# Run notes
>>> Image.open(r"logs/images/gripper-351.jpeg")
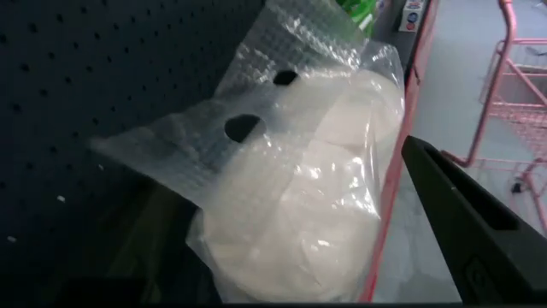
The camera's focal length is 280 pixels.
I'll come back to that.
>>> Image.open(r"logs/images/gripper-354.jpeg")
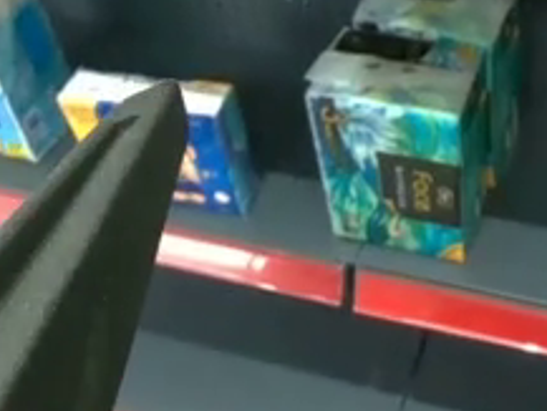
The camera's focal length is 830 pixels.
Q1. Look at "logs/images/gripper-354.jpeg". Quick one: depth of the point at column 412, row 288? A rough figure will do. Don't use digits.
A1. seven hundred forty-one millimetres

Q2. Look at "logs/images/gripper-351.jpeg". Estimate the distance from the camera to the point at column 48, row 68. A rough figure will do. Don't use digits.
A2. two hundred thirteen millimetres

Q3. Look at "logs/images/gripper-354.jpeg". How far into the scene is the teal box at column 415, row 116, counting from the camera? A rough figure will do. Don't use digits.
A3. six hundred thirty-nine millimetres

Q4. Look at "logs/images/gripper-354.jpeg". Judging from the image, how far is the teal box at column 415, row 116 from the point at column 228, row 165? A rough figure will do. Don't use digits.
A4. two hundred nine millimetres

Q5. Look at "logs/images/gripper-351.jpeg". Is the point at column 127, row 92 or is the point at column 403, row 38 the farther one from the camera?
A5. the point at column 403, row 38

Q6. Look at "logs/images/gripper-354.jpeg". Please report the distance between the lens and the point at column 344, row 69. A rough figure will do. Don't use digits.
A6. six hundred seventy millimetres

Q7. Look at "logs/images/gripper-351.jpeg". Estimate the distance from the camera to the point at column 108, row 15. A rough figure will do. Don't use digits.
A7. two hundred forty-three millimetres

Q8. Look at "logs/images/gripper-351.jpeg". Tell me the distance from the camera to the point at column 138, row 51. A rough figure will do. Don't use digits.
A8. two hundred eighty millimetres

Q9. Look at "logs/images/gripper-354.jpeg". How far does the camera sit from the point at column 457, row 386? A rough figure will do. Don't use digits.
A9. one thousand twenty-four millimetres

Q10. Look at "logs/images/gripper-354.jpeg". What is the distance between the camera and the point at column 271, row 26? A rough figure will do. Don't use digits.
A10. nine hundred forty-seven millimetres

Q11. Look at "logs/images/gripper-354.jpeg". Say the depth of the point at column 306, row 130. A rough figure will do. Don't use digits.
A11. nine hundred three millimetres

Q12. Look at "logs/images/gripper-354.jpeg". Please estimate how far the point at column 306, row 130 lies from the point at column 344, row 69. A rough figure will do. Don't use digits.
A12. two hundred thirty-six millimetres

